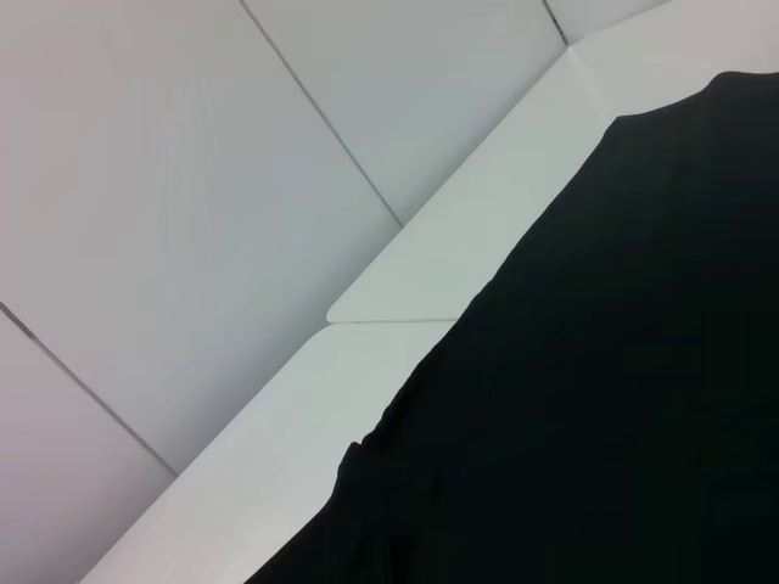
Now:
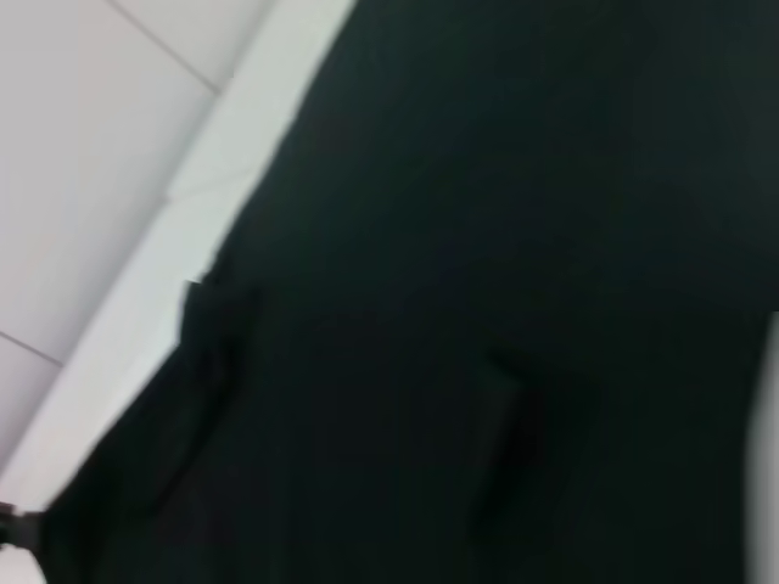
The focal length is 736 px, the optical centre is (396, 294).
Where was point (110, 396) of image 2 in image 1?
[221, 540]
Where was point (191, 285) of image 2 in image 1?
[352, 445]
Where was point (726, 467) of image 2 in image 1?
out of view
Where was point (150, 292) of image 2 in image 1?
[291, 425]
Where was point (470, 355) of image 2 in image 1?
out of view
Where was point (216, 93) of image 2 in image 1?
[398, 223]
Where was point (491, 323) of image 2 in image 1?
out of view
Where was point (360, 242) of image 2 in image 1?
[596, 470]
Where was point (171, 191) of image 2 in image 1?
[332, 313]
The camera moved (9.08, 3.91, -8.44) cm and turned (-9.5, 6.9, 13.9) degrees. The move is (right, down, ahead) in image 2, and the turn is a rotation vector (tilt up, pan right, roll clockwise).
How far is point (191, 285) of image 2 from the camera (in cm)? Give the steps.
Same point in image 1: (352, 445)
Lens distortion: small
With the camera's turn undone = (352, 445) rotated by (9.5, -6.9, -13.9) degrees = (287, 340)
Shift in x = 287 - 191 = 96 px
Pixels from centre = 287 - 396 = -109 px
Depth = (focal length * move right - pixels from centre * move ahead) / shift = (736 * 9.08 - (-109) * (-8.44)) / 96 = (6682.88 - 919.96) / 96 = 5762.92 / 96 = 60.0 cm
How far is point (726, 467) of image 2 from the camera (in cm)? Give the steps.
Same point in image 1: out of view, so can't triangulate
Estimated depth: about 24.4 cm
